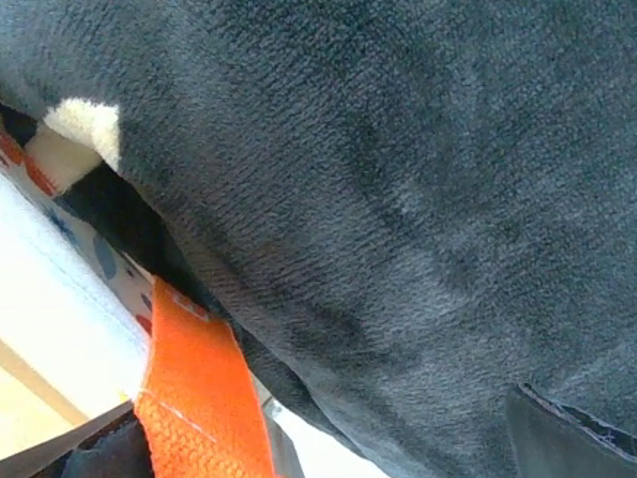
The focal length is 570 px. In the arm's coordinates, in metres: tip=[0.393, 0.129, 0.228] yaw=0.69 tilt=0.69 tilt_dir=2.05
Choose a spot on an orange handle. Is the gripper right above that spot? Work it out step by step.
Orange handle: pixel (203, 437)
Where the gripper would land: (322, 347)
Gap right in the picture ≈ -0.034 m
Gap up in the picture ≈ -0.004 m
Picture right, in the arm's axes = (cos(yaw), sin(yaw)) = (cos(0.69), sin(0.69)) = (0.771, 0.637)
Picture up, in the arm's axes = (-sin(yaw), cos(yaw)) = (-0.637, 0.771)
Move = gap right × picture right + gap up × picture up = -0.034 × (0.771, 0.637) + (-0.004) × (-0.637, 0.771) = (-0.024, -0.025) m
Goal = tip + move = (0.393, 0.129) + (-0.024, -0.025) = (0.369, 0.104) m
Distance to move = √((-0.024)² + (-0.025)²) = 0.035 m
Lined up (within 0.02 m)? 0.035 ≥ 0.02, so no
